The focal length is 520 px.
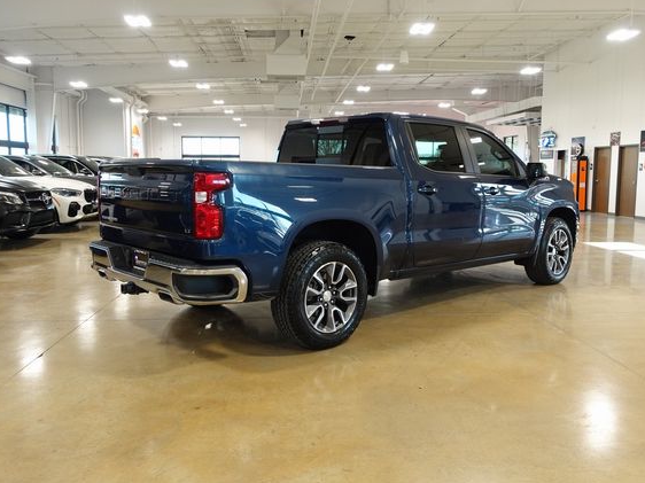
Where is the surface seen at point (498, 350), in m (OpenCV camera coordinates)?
(1.24, 0.76, 3.65)

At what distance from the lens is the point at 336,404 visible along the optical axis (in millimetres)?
2845

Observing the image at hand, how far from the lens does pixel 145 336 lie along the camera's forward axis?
3995 mm

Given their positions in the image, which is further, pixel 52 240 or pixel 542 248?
pixel 52 240

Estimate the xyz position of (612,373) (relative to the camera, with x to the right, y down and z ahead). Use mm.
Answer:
(1806, 822, 3229)

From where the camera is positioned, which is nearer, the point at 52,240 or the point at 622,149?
the point at 52,240

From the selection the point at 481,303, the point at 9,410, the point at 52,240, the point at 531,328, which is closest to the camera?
the point at 9,410

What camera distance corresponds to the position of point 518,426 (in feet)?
8.51

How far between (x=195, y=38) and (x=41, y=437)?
48.7 ft

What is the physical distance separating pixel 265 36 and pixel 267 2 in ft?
15.2

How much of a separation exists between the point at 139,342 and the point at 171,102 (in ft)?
84.8

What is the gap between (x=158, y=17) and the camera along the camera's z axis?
1086 cm

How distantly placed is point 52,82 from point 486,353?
64.8ft

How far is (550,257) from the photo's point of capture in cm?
550

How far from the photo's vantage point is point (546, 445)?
2.41 meters

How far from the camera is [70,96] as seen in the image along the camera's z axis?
22.7m

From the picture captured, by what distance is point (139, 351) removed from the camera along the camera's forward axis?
3680mm

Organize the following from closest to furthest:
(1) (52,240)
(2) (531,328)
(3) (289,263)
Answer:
(3) (289,263)
(2) (531,328)
(1) (52,240)

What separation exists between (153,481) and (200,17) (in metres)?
10.6

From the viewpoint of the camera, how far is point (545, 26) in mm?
14342

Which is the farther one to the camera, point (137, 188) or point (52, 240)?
point (52, 240)

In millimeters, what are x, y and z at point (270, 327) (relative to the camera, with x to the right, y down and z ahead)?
(-412, 680, 4159)

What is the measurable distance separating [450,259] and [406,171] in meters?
0.92
